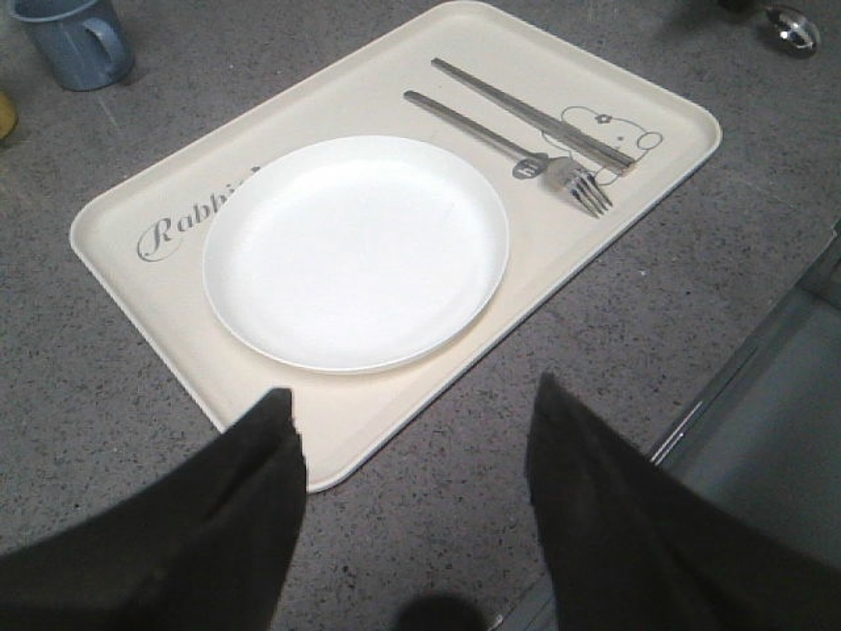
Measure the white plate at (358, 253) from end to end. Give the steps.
Actual size ≈ 18.2 cm
Edges: (204, 254), (507, 254)
Size in pixels = 507 - 204 = 303 px
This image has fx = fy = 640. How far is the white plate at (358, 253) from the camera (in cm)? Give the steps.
Depth = focal length * actual size / size in pixels = 640 * 18.2 / 303 = 38.4 cm
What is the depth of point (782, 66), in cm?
48.3
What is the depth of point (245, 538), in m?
0.085
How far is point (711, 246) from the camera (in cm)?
38.7
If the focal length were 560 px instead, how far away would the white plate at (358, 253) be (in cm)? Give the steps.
Depth = focal length * actual size / size in pixels = 560 * 18.2 / 303 = 33.6 cm
